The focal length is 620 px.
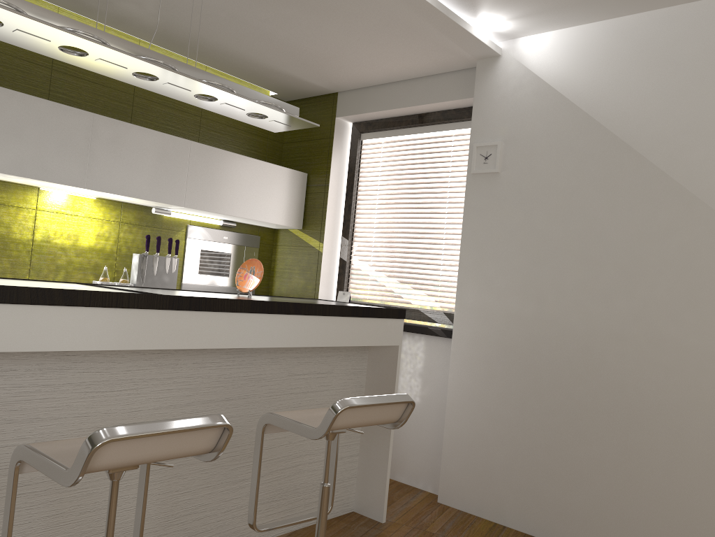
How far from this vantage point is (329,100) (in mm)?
4708

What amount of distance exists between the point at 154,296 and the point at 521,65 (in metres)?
2.51

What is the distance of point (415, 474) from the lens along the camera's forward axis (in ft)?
12.9

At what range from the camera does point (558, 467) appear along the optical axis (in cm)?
323

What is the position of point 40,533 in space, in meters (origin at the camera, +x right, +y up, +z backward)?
(-1.09, -0.91, -2.13)

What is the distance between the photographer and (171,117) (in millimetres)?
4234

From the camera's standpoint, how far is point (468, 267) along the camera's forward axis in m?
3.68

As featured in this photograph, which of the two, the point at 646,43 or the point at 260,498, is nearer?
the point at 260,498

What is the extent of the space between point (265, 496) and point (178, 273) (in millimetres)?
1952

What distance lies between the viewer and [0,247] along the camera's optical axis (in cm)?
347

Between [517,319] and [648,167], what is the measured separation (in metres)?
1.03

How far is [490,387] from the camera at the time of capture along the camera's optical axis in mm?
3523

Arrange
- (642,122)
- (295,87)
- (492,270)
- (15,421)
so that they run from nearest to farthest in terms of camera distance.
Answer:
(15,421) < (642,122) < (492,270) < (295,87)

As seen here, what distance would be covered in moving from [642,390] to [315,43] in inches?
104

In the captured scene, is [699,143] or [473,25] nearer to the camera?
[699,143]

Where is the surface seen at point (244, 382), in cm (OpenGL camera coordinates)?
(-51, -51, -278)

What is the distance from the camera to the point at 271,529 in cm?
233

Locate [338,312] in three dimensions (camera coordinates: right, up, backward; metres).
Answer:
(-0.09, -0.21, -2.91)

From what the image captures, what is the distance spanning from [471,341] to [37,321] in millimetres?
2409

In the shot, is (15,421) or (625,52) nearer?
(15,421)

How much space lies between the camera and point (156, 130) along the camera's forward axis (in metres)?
4.16

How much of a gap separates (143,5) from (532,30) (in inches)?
85.6

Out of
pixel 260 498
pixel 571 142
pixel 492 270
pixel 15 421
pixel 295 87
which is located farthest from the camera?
pixel 295 87
